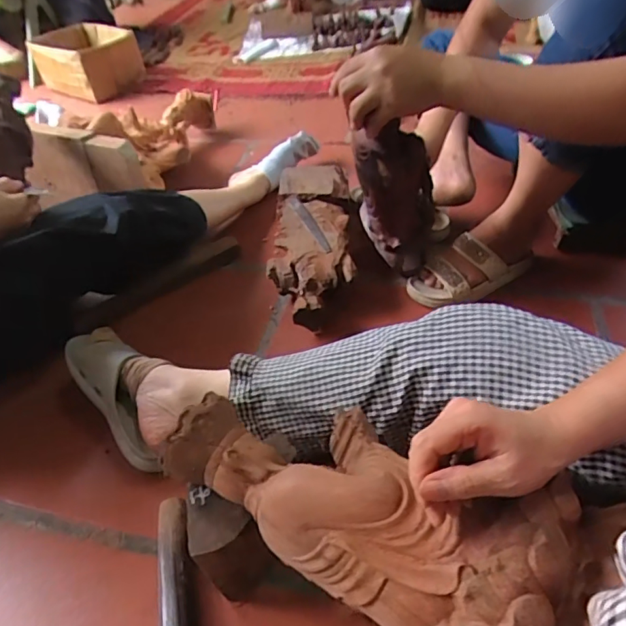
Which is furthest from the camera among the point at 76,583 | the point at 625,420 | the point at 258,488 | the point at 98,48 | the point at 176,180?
the point at 98,48

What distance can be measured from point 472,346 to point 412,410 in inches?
3.70

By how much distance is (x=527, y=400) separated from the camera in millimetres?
456

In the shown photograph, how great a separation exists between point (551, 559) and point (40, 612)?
0.540 metres

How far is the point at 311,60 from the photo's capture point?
2172 millimetres

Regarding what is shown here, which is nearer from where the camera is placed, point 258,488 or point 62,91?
point 258,488

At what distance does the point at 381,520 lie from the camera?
372 mm

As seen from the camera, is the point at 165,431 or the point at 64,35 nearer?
the point at 165,431

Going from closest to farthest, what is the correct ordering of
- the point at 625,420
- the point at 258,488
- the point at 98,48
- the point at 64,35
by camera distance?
the point at 625,420 → the point at 258,488 → the point at 64,35 → the point at 98,48

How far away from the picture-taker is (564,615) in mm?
337

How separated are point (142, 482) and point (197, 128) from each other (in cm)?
108.1

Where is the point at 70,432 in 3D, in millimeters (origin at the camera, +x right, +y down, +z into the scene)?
(-358, 177, 728)

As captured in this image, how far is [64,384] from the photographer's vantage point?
2.509ft

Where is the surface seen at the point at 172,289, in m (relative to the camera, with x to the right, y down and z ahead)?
(-0.258, -0.043, 0.906)

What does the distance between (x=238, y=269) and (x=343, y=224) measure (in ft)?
0.729

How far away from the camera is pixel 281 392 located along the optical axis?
0.588 m

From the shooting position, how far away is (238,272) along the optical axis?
3.126ft

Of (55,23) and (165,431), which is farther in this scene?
(55,23)

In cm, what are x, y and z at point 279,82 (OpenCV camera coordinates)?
(-13.0, -88.7, 189.2)

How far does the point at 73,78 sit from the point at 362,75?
4.463 feet

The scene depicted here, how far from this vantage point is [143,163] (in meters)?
1.034

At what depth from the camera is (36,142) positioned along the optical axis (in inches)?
36.50

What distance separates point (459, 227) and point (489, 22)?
372 millimetres
